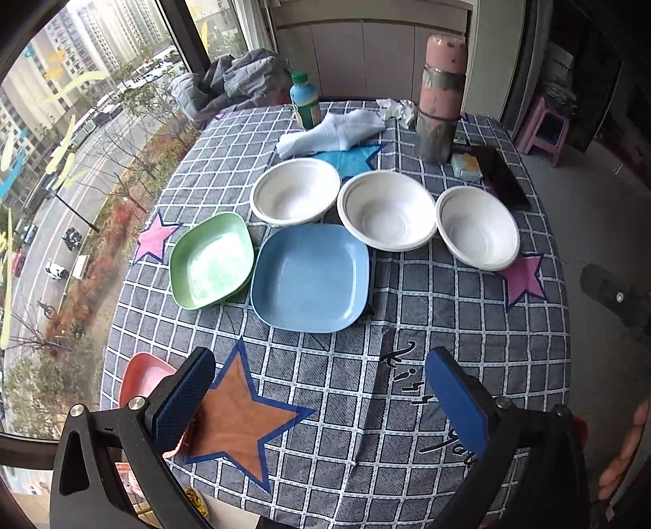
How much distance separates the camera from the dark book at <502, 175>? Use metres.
0.341 m
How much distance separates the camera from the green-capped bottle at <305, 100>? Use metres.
0.388 m
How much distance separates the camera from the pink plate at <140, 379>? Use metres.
0.291 m
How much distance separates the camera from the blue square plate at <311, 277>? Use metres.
0.323 m
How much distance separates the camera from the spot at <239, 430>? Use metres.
0.256 m
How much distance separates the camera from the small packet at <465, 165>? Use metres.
0.347 m
